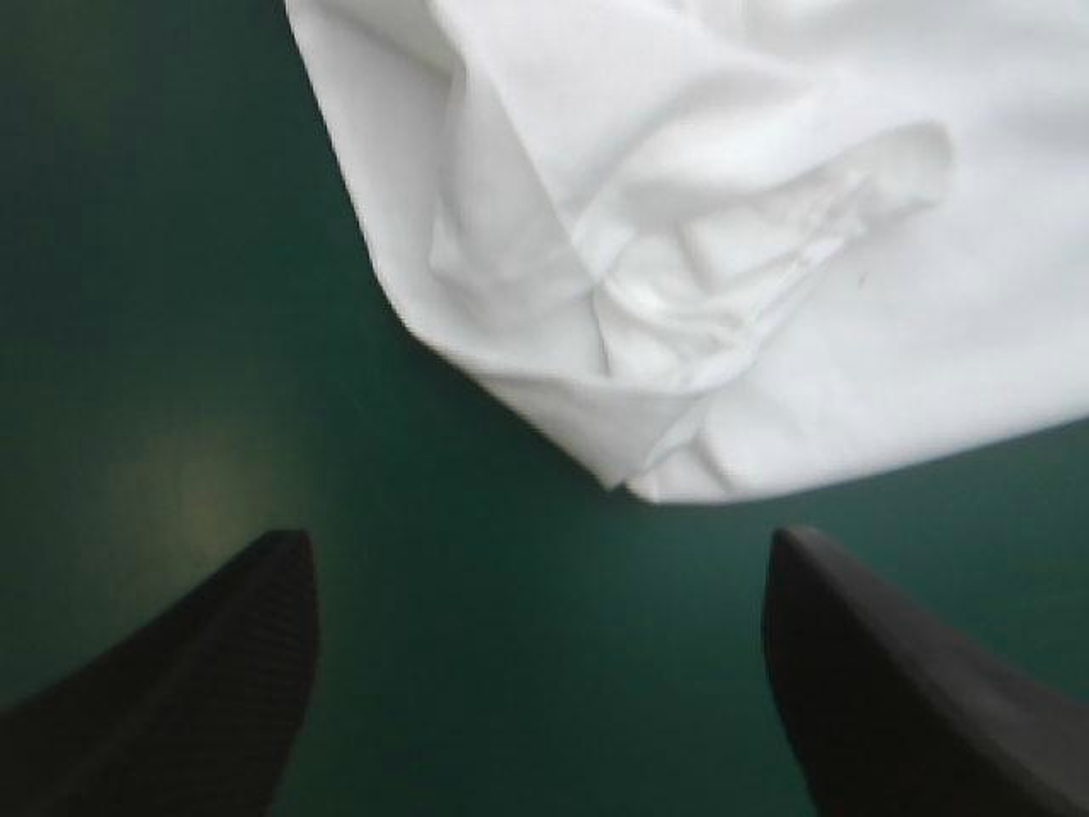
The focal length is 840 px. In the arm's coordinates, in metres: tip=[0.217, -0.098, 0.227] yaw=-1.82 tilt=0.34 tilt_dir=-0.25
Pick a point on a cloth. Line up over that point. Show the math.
Cloth: at (758, 247)
Spot straight below the gripper: (542, 456)
Offset right in the picture: about 0.068 m
Offset up in the picture: about 0.064 m
Picture right, in the arm's axes = (cos(yaw), sin(yaw)) = (cos(-1.82), sin(-1.82)) = (-0.247, -0.969)
Picture up, in the arm's axes = (-sin(yaw), cos(yaw)) = (0.969, -0.247)
Move = offset right * picture right + offset up * picture up = 0.068 * (-0.247, -0.969) + 0.064 * (0.969, -0.247) = (0.045, -0.082) m
Goal = tip + move = (0.217, -0.098) + (0.045, -0.082) = (0.262, -0.180) m
Distance to move = sqrt(0.045^2 + (-0.082)^2) = 0.094 m
Lined up before the move (within 0.02 m)? 0.094 >= 0.02, so no
